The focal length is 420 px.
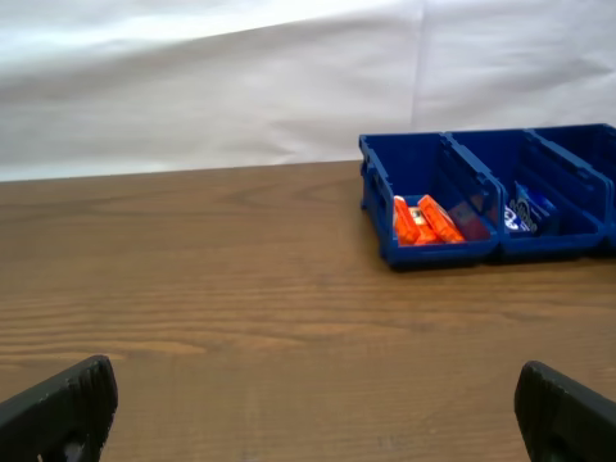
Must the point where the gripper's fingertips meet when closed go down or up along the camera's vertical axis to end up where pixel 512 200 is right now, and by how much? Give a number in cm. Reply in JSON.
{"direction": "up", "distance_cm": 6.8}

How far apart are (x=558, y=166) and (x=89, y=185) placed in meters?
0.58

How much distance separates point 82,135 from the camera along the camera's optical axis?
56.7cm

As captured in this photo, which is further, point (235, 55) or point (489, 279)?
point (235, 55)

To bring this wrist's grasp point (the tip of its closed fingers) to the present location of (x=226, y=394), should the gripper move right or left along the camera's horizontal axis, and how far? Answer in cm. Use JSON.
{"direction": "left", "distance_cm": 5.6}

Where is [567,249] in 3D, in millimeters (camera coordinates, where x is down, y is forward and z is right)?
(17, 383, 241)

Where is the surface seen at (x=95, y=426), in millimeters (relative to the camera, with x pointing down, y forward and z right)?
(44, 92, -47)

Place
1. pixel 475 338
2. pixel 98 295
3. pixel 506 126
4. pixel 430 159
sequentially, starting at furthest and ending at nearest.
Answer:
pixel 506 126 → pixel 430 159 → pixel 98 295 → pixel 475 338

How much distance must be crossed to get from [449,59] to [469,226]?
27.4 centimetres

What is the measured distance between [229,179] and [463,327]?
1.224 feet

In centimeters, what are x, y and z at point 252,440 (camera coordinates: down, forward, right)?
(13.0, 25.6, -3.5)

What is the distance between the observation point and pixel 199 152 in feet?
1.95

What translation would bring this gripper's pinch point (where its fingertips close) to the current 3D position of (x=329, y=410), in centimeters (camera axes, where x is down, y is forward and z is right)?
(8.2, 17.6, 1.4)

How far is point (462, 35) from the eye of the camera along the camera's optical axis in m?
0.54

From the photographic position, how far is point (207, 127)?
22.66 inches

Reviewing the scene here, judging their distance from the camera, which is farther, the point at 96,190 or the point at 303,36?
the point at 96,190

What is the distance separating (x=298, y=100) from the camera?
56.6cm

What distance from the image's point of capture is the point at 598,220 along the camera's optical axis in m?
0.38

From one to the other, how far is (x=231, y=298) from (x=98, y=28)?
0.38m

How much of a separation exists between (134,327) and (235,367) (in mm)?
99

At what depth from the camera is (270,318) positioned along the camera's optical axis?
347mm

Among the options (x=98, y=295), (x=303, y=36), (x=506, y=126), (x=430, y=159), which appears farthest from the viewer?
(x=506, y=126)

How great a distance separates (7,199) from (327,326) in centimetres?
47.1

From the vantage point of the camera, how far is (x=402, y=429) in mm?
260

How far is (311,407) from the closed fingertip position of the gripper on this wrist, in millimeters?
196

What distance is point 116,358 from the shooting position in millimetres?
313

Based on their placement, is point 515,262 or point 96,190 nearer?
point 515,262
